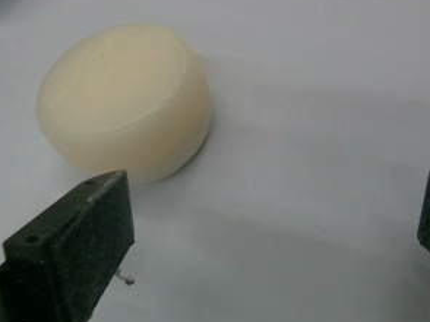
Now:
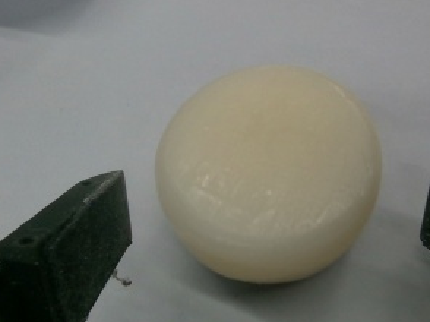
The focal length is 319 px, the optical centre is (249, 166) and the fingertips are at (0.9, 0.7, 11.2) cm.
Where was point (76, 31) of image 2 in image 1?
[6, 23]
